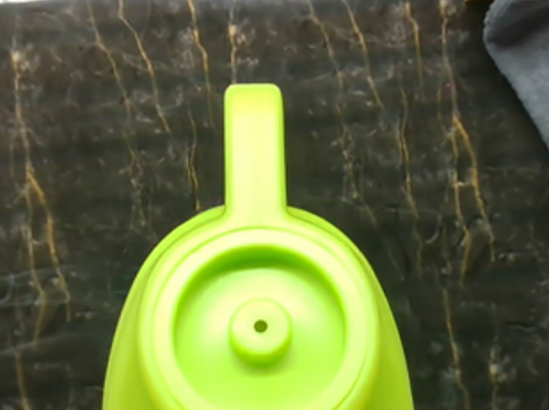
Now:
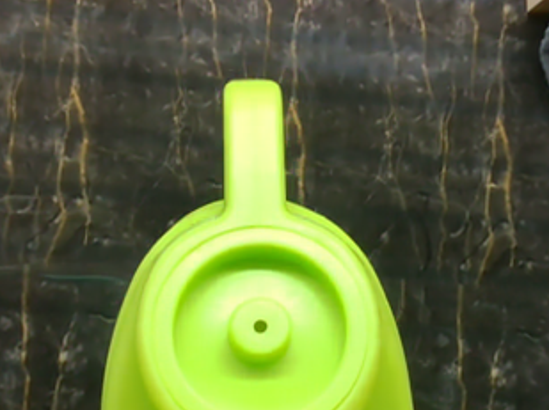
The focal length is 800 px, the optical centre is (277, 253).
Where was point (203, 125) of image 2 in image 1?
[160, 181]
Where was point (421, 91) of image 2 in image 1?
[371, 104]
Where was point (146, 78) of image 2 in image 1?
[97, 148]
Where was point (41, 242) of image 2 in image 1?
[26, 326]
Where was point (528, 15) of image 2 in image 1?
[466, 4]
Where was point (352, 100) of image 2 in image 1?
[303, 127]
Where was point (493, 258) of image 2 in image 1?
[472, 256]
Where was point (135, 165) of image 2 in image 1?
[102, 235]
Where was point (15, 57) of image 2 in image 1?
out of view
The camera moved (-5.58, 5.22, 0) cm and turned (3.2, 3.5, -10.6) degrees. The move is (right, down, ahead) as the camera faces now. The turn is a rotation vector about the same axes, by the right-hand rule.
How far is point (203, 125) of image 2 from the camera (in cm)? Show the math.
In image 1: (160, 181)
Lens distortion: small
Corrected for the turn = (160, 181) rotated by (-3.2, -3.5, 10.6) degrees = (122, 200)
Shift in x = 122 − 203 = -81 px
Pixels from centre = 122 − 277 = -155 px
Depth = (focal length × move right − pixels from centre × move ahead) / shift = (800 × (-5.58) − (-155) × 0) / (-81) = (-4464 − 0) / (-81) = -4464 / (-81) = 55.1 cm
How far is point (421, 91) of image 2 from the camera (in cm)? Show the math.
In image 1: (371, 104)
Lens distortion: small
Corrected for the turn = (371, 104) rotated by (-3.2, -3.5, 10.6) degrees = (343, 165)
Shift in x = 343 − 421 = -78 px
Pixels from centre = 343 − 277 = 66 px
Depth = (focal length × move right − pixels from centre × move ahead) / shift = (800 × (-5.58) − 66 × 0) / (-78) = (-4464 − 0) / (-78) = -4464 / (-78) = 57.2 cm
